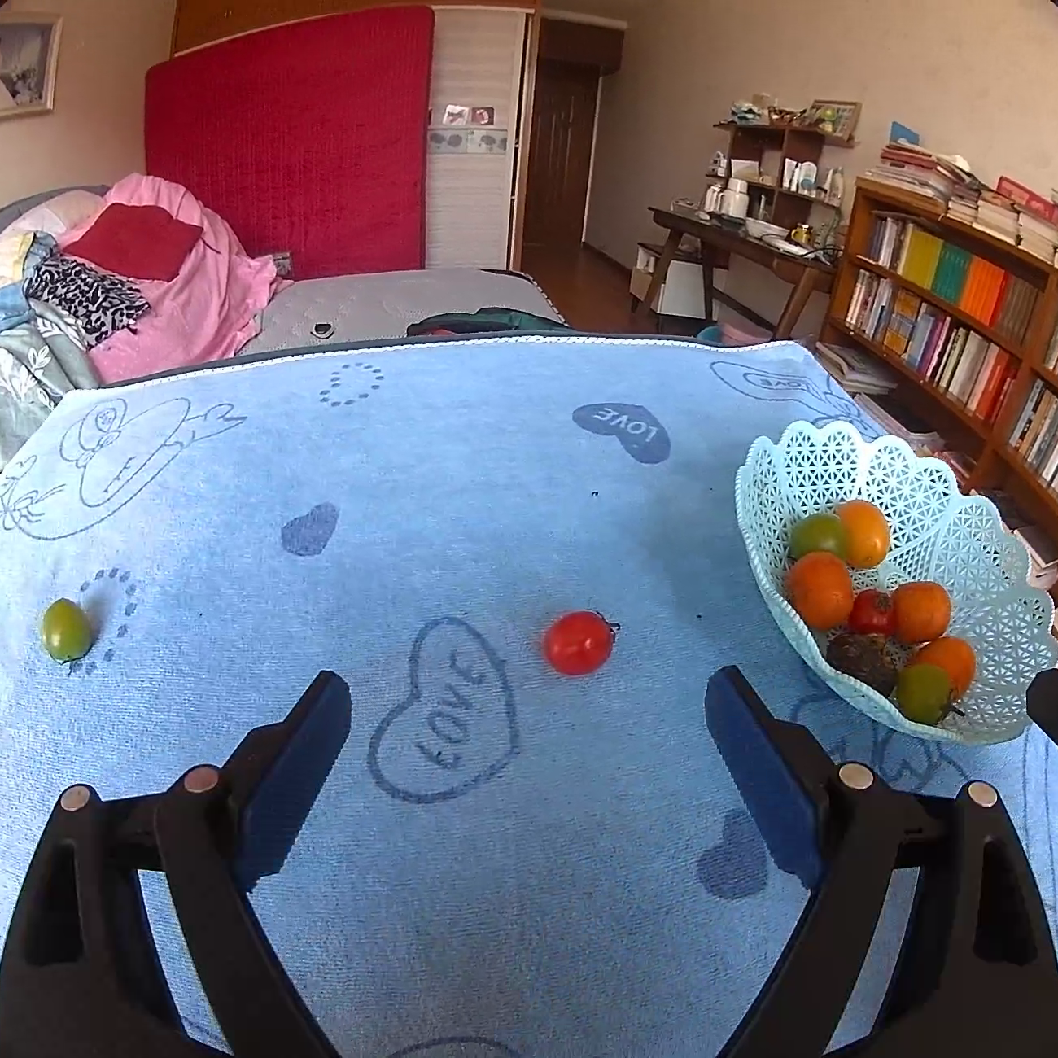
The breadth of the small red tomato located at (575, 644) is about 1.1 inches.
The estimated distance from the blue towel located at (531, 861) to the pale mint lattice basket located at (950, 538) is 12.2 inches.
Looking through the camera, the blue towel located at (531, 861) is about 5.8 inches away.
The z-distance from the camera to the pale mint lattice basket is 9.5 inches.
